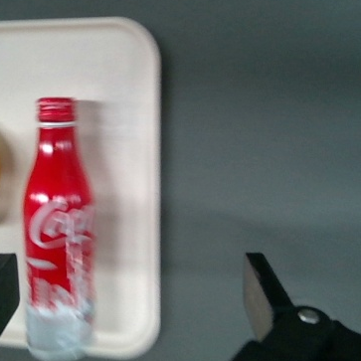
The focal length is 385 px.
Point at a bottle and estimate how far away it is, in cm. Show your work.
Pixel: (60, 223)
Edges: (24, 229), (92, 229)
Apparent span = 92 - 24 = 68 px
Actual span ~ 4.6 cm
Distance = focal length * actual span / apparent span = 385 * 4.6 / 68 = 26.0 cm
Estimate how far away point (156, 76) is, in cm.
31.1
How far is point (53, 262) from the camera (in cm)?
24.9
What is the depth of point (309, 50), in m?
0.30
